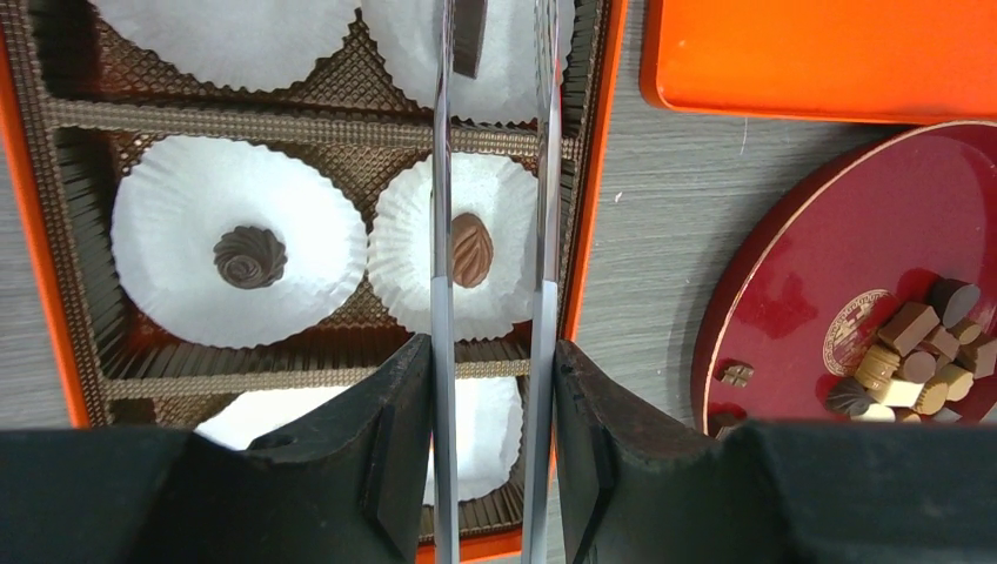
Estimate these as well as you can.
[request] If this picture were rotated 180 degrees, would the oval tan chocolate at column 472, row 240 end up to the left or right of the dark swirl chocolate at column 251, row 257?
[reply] left
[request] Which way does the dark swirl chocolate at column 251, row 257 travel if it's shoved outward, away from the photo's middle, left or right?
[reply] left
